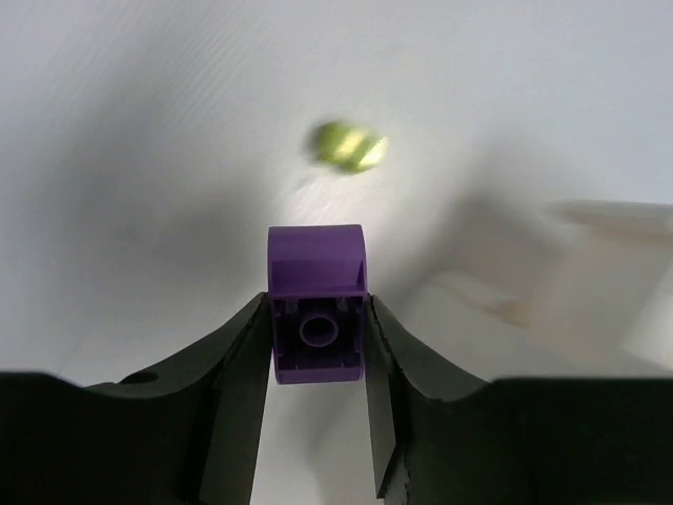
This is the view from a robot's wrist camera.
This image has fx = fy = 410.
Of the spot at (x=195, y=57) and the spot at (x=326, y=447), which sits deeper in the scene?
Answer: My answer is the spot at (x=326, y=447).
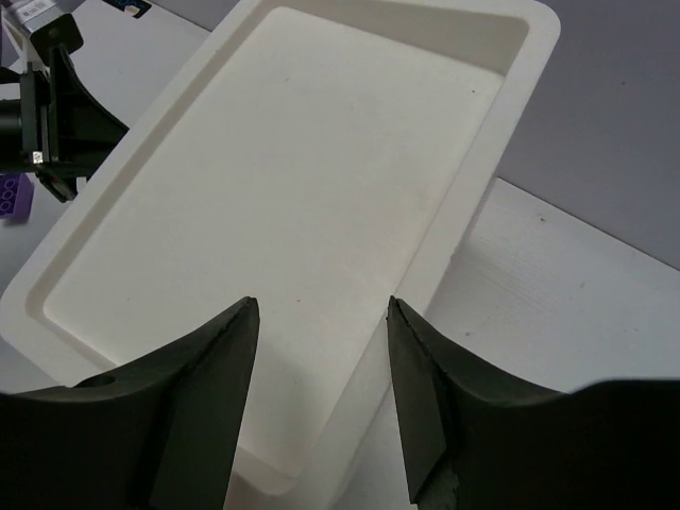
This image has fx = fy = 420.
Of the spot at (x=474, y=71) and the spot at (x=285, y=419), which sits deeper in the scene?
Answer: My answer is the spot at (x=474, y=71).
